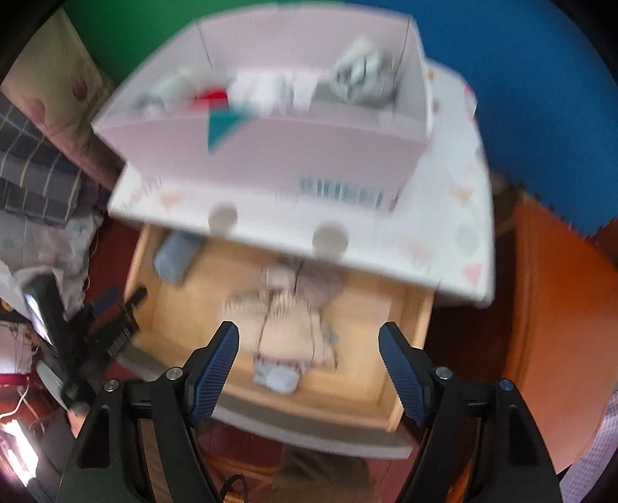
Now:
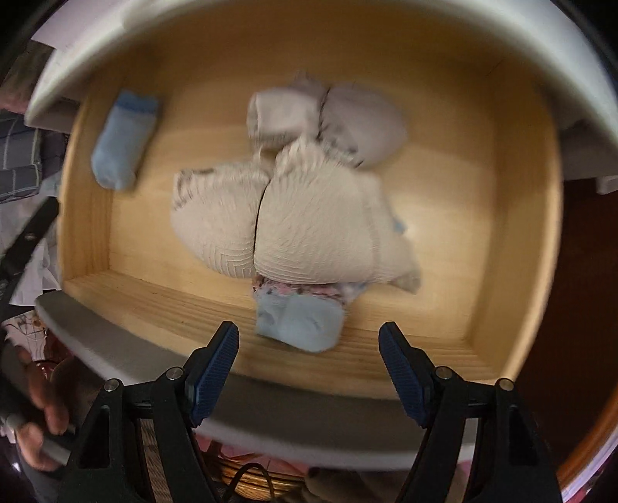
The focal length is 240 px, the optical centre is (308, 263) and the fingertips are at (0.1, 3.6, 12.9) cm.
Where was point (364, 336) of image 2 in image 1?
[310, 392]
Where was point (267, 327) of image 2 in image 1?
[259, 379]
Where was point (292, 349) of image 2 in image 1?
[271, 391]
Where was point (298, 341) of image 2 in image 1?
[274, 387]
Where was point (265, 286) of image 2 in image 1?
[262, 359]
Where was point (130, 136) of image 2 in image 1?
[185, 255]
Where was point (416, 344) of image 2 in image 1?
[337, 400]
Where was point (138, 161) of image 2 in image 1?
[185, 270]
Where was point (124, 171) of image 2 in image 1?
[178, 275]
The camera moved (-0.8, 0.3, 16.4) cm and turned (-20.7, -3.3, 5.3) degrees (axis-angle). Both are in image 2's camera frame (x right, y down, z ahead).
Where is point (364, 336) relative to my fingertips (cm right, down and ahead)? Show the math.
In image 1: (310, 392)
Lens distortion: too large to triangulate
Depth by eye ≈ 18.1 cm
Right of the camera ≈ 4.5 cm
Down from the camera ≈ 5.8 cm
Offset = (right, down, depth) - fingertips = (4.5, 5.8, 18.1) - (0.1, 3.6, 12.9) = (4.4, 2.2, 5.2) cm
Between the fingers? no
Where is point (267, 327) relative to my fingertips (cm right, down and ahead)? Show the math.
In image 1: (259, 379)
Lens distortion: too large to triangulate
Depth by eye ≈ 14.5 cm
Right of the camera = (x - centre x) · depth / focal length = (267 - 308) · 14.5 / 240 = -2.5 cm
Down from the camera = (y - centre y) · depth / focal length = (327 - 263) · 14.5 / 240 = 3.9 cm
Offset = (right, down, depth) - fingertips = (-2.5, 3.9, 14.5) - (0.1, 3.6, 12.9) = (-2.6, 0.3, 1.6) cm
Between the fingers? maybe
